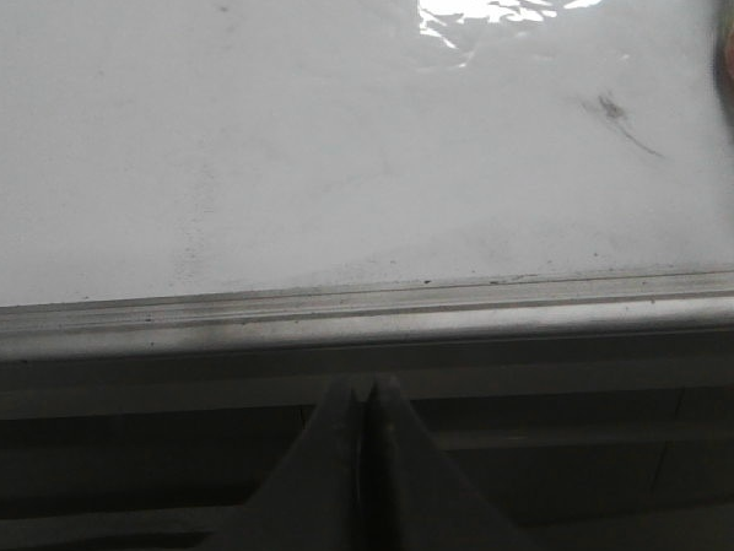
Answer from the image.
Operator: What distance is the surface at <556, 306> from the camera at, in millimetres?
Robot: 202 millimetres.
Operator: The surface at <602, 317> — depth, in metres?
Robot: About 0.199 metres from the camera.
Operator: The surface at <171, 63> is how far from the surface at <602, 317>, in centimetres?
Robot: Roughly 17.3 centimetres.
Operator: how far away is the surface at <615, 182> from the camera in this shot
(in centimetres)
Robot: Close to 20.5 centimetres.
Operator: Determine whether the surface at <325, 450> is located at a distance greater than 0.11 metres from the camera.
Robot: Nope.
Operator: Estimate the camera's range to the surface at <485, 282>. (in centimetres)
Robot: Around 20.6 centimetres.
